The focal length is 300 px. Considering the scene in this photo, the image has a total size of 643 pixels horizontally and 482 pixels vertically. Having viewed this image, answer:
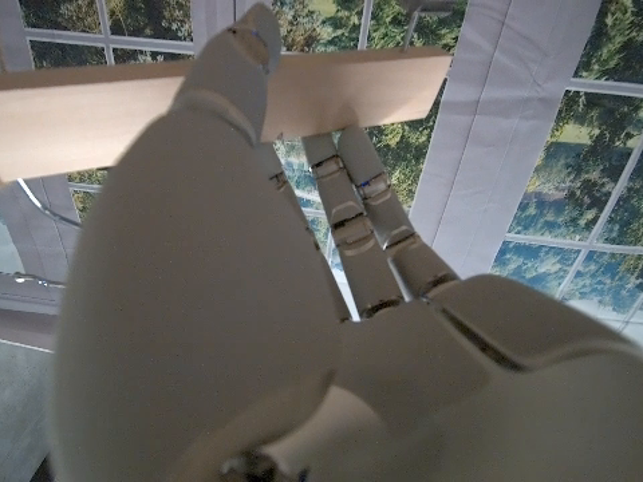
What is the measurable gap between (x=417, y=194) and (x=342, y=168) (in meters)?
0.37

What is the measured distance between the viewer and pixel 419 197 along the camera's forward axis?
0.49 m

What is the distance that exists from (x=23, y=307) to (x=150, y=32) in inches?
24.68

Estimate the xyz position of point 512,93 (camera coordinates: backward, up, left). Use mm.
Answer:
(-435, 178, -246)

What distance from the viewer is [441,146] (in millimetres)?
458

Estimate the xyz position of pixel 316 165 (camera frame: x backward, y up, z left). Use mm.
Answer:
(-146, 33, 3)

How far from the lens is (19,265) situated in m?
0.53

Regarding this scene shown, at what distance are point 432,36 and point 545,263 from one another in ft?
1.25

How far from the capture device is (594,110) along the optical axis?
1.480 feet

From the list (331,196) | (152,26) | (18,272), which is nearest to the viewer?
(331,196)

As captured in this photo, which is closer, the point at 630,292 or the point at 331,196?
the point at 331,196

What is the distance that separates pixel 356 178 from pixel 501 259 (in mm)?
487

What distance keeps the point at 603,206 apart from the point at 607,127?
10.9 cm

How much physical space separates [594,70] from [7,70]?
799 millimetres

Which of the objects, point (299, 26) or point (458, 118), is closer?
point (299, 26)

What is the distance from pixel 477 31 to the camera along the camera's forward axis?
1.321 ft

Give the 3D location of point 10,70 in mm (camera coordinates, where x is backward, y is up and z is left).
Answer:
(-380, 228, 451)

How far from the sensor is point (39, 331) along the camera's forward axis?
607 mm

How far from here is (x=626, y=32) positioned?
0.42 meters

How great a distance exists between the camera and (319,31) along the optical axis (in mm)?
384

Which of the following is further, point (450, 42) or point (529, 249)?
point (529, 249)

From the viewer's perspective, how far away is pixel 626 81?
0.44m

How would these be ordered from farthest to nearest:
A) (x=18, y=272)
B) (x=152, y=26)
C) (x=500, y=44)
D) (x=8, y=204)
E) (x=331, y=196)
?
(x=18, y=272), (x=8, y=204), (x=500, y=44), (x=152, y=26), (x=331, y=196)
